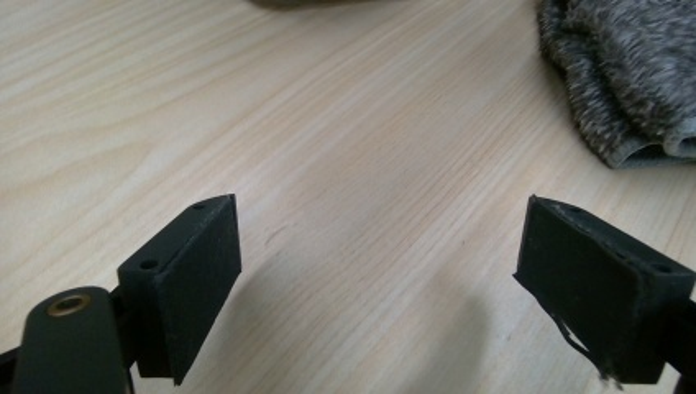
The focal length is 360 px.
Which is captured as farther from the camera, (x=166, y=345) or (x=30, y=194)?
(x=30, y=194)

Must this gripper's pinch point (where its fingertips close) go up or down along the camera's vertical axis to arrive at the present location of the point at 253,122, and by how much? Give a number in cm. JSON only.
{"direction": "up", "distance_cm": 3.6}

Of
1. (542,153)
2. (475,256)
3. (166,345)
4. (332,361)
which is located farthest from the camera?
(542,153)

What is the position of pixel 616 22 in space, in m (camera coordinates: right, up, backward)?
(0.108, 0.069, -0.141)

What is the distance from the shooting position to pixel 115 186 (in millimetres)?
121

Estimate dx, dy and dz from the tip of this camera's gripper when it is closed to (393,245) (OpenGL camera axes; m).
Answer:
(0.005, -0.010, -0.007)

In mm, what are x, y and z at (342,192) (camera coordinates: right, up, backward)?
(-1, 1, -128)

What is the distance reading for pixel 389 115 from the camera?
148mm

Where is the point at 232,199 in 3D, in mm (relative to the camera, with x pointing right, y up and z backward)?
(-29, -1, -89)

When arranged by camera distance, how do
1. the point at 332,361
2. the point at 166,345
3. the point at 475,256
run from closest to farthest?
the point at 166,345, the point at 332,361, the point at 475,256

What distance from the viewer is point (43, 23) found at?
15.6 cm

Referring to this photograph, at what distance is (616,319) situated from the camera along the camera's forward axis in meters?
0.06

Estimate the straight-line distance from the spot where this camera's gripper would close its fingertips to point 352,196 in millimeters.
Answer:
18

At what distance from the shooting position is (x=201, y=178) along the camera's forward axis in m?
0.13

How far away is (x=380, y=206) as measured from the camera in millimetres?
127

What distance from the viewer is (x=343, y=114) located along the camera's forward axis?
0.481 feet

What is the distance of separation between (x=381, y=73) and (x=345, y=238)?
83 mm

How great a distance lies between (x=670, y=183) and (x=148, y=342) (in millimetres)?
190

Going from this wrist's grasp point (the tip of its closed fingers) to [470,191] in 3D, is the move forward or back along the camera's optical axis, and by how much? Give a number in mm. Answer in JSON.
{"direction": "forward", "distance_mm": 21}

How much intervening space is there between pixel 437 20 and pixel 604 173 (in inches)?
4.30

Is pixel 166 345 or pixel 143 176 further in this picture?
pixel 143 176

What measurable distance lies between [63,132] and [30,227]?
38 mm

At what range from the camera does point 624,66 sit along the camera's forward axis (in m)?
0.13

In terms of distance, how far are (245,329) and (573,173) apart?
13.6 centimetres

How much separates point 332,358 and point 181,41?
148mm

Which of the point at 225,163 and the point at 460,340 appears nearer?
the point at 460,340

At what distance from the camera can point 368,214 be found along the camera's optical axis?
12.5 cm
